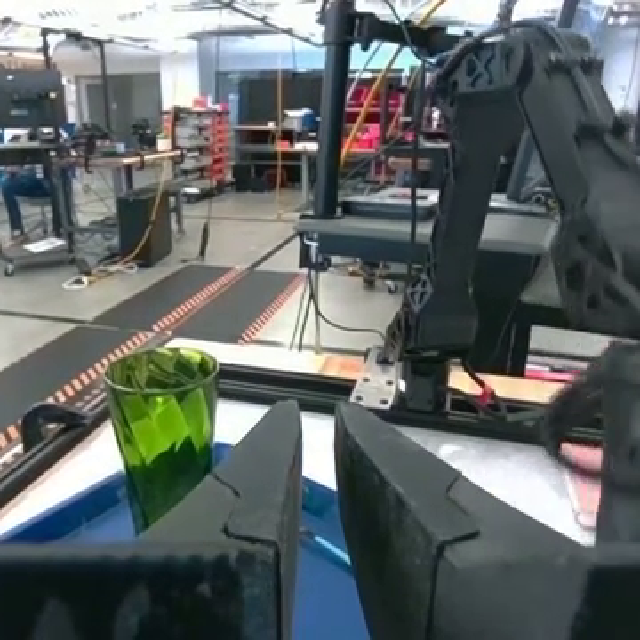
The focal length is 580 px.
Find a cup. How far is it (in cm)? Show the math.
Pixel: (175, 456)
Edges: (118, 446), (212, 428)
Apparent size = √((212 - 118)² + (446 - 428)²) = 96 px
True size ≈ 7.8 cm
Depth = focal length · true size / apparent size = 580 · 7.8 / 96 = 47.1 cm
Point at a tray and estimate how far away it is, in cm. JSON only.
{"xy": [88, 518], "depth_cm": 57.1}
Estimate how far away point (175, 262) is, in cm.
477.6
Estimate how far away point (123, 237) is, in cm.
475.5
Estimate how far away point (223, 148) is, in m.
5.774
